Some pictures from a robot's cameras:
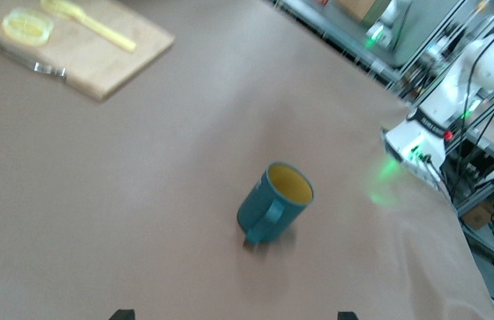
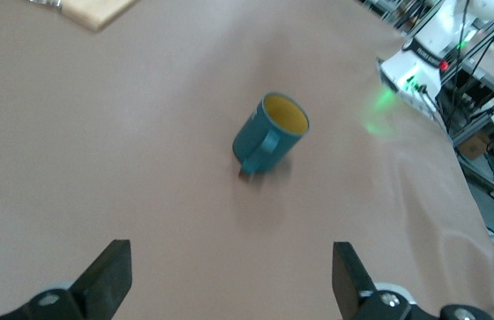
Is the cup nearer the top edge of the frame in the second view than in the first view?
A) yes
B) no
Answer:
A
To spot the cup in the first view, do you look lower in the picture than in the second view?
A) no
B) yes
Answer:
B
